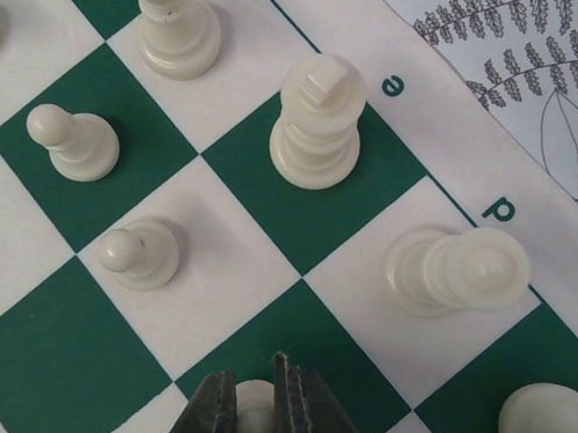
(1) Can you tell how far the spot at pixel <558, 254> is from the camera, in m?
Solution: 0.113 metres.
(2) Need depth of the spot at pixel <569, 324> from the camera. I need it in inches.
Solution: 4.4 inches.
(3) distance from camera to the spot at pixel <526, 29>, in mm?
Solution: 121 millimetres.
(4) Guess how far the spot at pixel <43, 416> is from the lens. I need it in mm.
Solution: 107 millimetres.
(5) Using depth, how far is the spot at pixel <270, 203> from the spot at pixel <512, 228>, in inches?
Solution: 2.1 inches.
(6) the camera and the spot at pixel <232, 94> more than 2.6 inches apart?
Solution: Yes.
